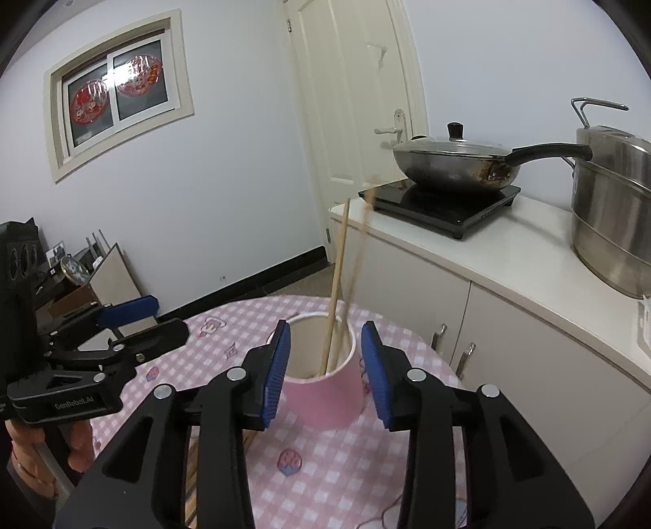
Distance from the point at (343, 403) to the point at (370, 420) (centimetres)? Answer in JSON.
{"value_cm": 6}
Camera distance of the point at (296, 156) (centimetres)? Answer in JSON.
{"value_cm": 156}
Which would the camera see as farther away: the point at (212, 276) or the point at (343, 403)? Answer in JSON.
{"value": "point at (212, 276)"}
